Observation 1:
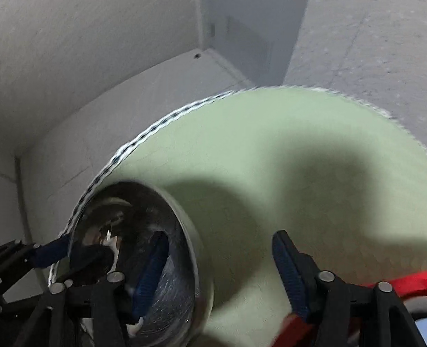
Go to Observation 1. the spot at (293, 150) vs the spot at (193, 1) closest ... The spot at (293, 150)
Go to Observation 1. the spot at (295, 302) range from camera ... 73 millimeters
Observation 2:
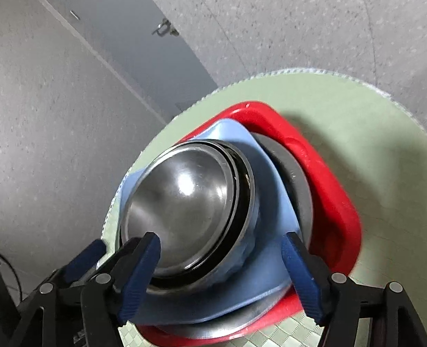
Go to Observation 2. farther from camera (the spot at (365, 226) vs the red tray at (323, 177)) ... The spot at (365, 226)
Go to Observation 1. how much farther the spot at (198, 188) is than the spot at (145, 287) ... 103 millimeters
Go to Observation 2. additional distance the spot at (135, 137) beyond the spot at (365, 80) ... 1094 millimeters
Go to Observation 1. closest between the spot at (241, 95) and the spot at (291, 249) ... The spot at (291, 249)
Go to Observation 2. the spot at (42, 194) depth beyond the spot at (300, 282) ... 1132 millimeters
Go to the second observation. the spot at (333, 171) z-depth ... 203 millimeters
